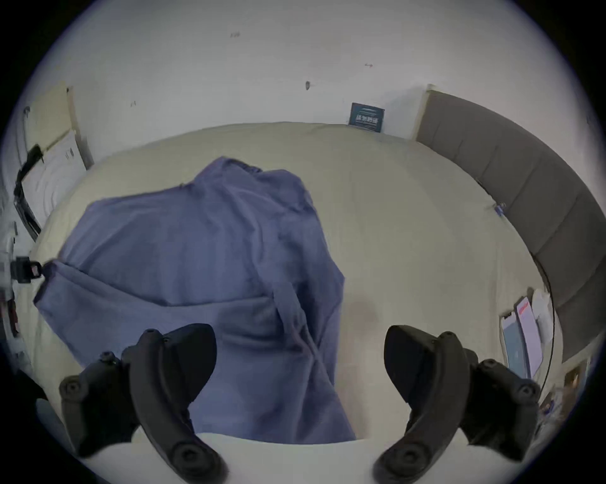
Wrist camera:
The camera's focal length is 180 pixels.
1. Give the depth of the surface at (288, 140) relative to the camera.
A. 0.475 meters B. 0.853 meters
A. 0.475 meters
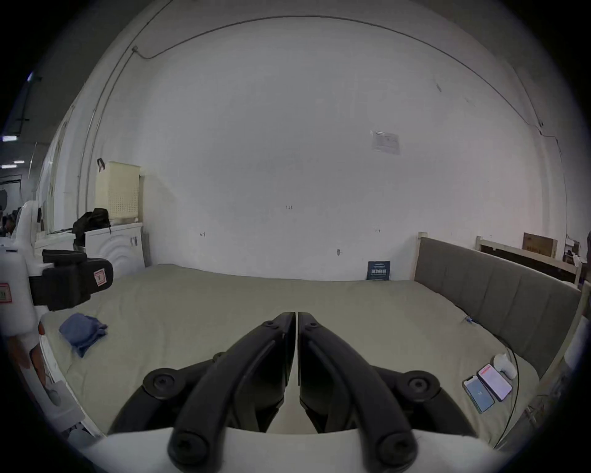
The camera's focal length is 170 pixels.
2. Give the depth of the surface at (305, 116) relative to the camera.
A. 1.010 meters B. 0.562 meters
A. 1.010 meters
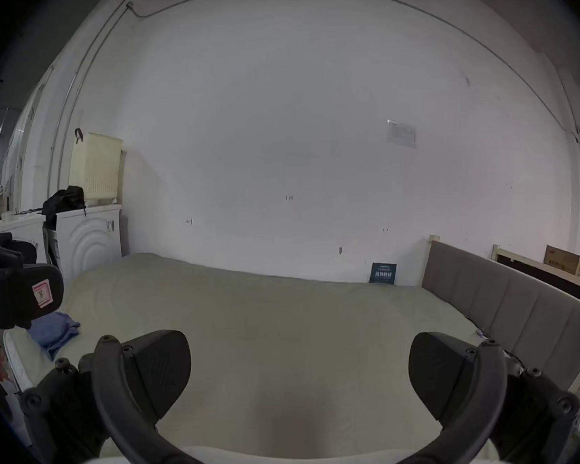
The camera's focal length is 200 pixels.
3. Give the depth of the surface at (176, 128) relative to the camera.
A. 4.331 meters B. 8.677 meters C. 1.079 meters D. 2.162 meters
C. 1.079 meters
